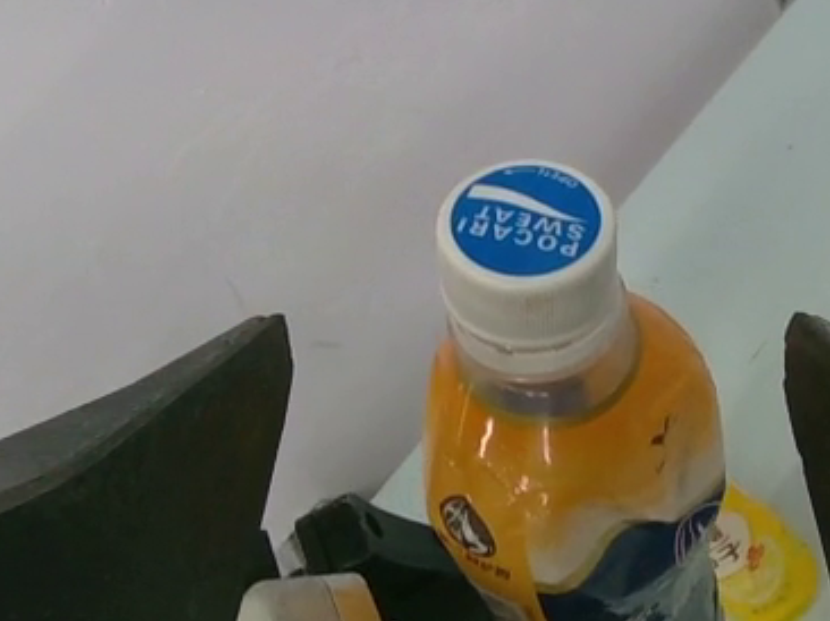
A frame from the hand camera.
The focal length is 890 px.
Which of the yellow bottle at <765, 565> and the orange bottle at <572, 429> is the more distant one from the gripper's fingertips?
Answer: the yellow bottle
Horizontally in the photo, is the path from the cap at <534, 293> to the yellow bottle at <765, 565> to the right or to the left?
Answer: right
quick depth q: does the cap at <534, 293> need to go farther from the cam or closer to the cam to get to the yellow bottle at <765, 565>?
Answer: farther
